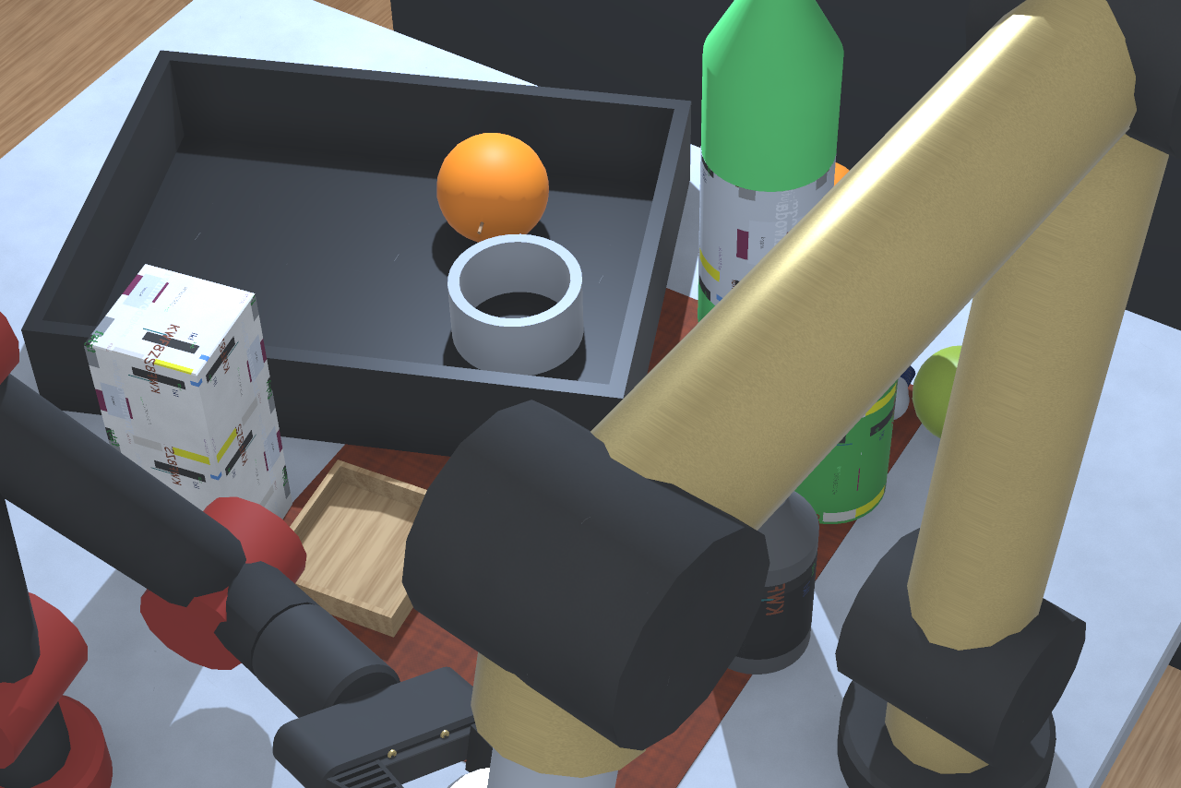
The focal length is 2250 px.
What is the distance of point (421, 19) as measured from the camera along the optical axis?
6.976 ft

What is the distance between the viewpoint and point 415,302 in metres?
1.587

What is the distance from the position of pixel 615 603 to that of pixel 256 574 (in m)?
0.517

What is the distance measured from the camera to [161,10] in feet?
9.442

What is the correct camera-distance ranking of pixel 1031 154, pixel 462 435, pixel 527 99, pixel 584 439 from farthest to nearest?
pixel 527 99
pixel 462 435
pixel 1031 154
pixel 584 439

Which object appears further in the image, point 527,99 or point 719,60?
point 527,99

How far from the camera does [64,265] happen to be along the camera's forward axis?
59.64 inches

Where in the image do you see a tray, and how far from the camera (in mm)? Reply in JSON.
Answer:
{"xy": [358, 545], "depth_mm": 1433}

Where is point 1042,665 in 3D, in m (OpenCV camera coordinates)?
(0.240, 0.144, 1.195)

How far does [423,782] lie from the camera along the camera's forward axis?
1313 mm

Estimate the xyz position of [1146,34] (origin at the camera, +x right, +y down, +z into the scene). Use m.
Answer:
(0.231, -0.149, 0.933)

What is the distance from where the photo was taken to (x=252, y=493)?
1.396 meters

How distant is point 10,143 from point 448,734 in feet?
5.603

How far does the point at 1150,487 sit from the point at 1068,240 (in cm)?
48.0

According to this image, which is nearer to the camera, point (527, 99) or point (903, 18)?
point (527, 99)

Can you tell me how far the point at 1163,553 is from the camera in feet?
4.663

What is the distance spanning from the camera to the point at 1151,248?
181.8cm

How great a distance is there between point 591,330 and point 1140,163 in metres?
0.619
